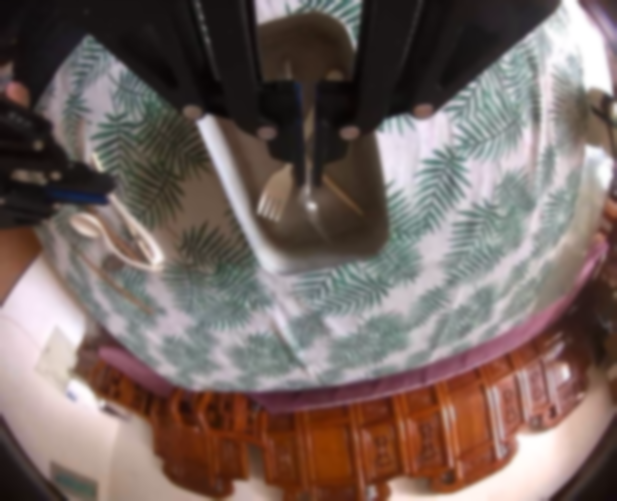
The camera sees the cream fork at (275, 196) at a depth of 225 mm.
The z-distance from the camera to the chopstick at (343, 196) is 228 mm.
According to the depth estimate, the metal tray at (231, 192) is 182 mm from the camera.
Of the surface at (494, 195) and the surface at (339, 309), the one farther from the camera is the surface at (339, 309).
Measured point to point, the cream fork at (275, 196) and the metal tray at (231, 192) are 52 mm apart.
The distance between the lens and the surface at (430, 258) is 288 mm.
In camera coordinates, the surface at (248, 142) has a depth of 203 mm.
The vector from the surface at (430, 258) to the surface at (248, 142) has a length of 262 mm.
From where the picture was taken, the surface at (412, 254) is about 284 mm away.
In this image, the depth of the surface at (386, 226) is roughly 198 mm.
